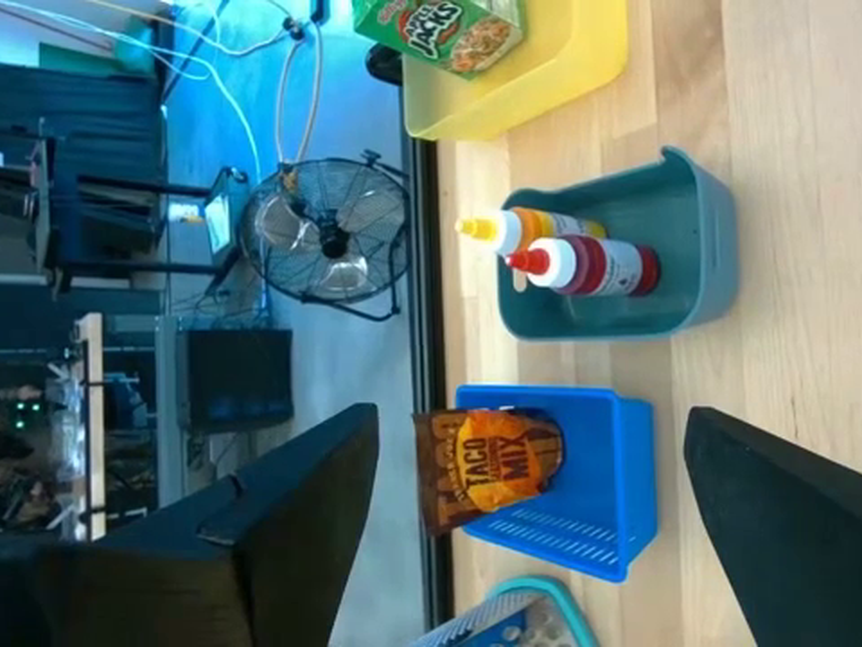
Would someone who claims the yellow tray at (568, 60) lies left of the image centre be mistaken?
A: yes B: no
A
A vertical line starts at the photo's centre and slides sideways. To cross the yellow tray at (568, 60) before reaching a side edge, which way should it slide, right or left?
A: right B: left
A
